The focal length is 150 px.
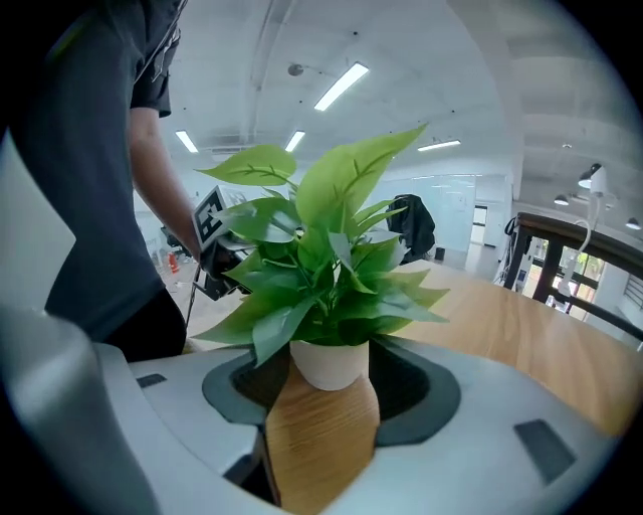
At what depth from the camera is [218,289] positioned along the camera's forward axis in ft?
0.66

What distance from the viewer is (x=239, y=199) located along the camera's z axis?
0.664 ft

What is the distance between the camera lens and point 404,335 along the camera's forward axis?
0.749ft

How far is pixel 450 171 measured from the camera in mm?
3378

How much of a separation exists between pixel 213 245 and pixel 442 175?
18.771 ft

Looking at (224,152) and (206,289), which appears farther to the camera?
(224,152)

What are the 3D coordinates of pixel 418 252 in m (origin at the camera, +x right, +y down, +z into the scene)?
(1.074, -0.087, 1.578)

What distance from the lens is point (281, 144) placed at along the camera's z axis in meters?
3.92

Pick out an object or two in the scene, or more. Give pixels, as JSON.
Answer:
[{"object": "small white pot", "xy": [329, 363]}]

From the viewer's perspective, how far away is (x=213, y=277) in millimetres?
173

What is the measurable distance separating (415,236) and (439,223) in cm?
361.7

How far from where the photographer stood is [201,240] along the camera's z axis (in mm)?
170

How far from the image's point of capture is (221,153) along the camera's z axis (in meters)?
3.31

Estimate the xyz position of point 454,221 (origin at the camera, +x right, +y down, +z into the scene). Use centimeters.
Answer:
(382.9, -114.6, 359.4)

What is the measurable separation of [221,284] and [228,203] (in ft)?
0.38

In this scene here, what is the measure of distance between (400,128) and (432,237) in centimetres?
405.1
